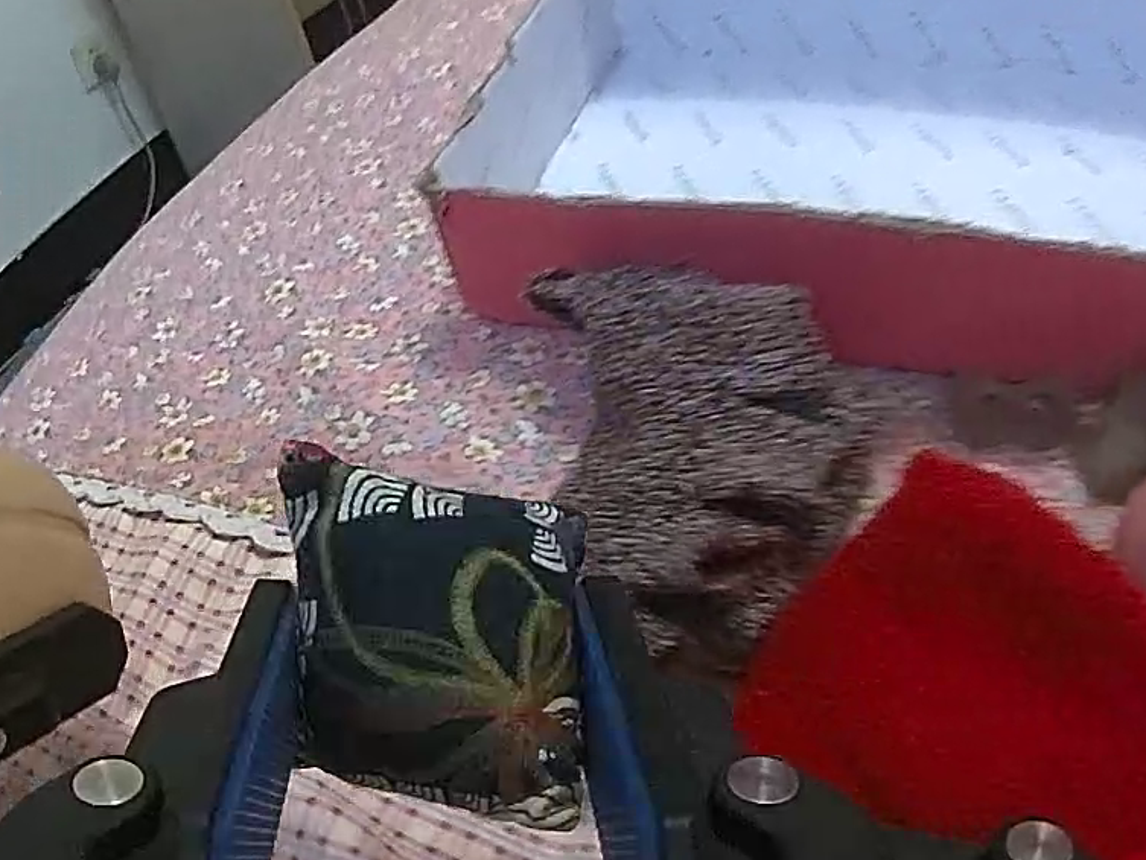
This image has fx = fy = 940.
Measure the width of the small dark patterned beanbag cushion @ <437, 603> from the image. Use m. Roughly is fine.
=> 0.03
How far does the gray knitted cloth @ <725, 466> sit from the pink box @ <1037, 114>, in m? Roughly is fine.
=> 0.20
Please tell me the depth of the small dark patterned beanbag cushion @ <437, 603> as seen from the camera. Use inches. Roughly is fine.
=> 4
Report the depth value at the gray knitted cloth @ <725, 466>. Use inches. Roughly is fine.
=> 7
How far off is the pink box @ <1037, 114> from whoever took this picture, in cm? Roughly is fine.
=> 27
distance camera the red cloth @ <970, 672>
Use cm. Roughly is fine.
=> 13
